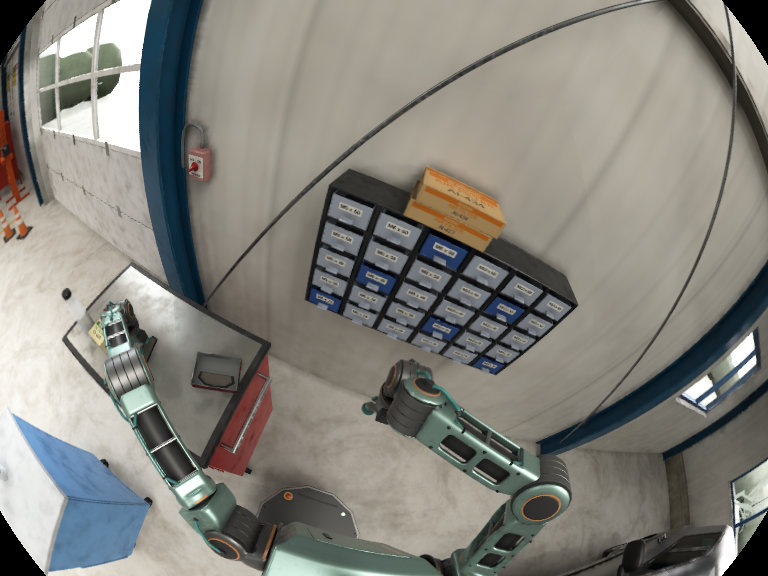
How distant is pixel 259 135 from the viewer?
78.8cm

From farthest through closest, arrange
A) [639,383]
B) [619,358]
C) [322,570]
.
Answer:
[639,383] > [619,358] > [322,570]

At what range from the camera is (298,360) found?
5.753 feet

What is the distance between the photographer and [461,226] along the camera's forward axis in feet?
2.25

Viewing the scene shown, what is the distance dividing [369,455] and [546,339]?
1.33 m

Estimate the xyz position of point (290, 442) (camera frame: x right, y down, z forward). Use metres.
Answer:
(-0.603, 0.997, 1.456)

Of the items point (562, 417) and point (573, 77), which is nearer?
point (573, 77)

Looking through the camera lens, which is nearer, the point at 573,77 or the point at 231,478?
the point at 573,77

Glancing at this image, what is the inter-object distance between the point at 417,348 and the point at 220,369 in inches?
37.08

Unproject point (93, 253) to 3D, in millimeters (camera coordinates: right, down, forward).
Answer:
(-3076, -365, 1603)

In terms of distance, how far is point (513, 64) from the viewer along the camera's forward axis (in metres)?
0.49

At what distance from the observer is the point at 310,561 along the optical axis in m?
0.27

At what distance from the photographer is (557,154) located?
62.3 centimetres

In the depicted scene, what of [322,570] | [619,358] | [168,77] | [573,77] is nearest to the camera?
[322,570]

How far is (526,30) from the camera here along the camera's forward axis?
408mm

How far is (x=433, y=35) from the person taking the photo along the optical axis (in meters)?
0.49

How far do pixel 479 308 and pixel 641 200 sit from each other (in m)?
0.75

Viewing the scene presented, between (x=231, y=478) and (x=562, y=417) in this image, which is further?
(x=562, y=417)

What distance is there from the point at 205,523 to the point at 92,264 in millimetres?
3012

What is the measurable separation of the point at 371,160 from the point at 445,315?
0.58 meters

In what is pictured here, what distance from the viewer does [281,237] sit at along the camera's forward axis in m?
1.08

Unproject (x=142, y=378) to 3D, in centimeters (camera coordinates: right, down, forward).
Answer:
(-43.0, 16.1, 31.9)

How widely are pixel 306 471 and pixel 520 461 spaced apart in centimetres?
154.7
